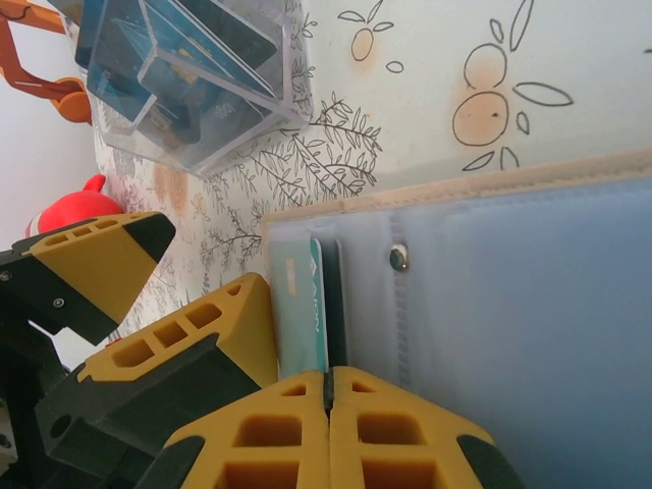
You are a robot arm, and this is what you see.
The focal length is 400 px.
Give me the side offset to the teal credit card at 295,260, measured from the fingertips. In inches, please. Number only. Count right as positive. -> -0.4
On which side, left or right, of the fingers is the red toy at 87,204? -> left
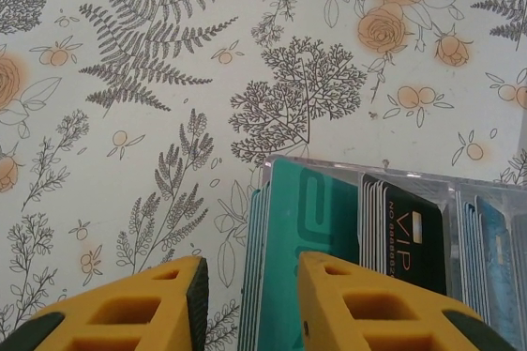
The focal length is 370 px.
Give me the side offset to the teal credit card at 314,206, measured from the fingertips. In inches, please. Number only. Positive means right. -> 0.9
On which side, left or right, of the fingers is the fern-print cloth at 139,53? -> left
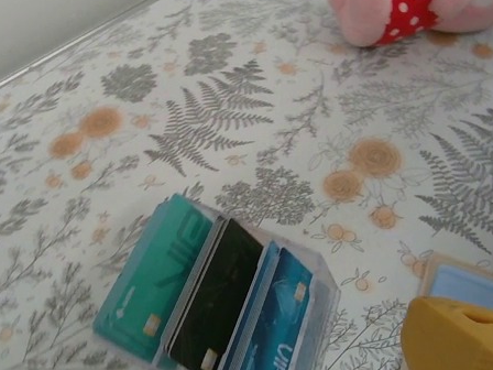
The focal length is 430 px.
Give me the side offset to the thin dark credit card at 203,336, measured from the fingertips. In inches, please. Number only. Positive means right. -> 0.3
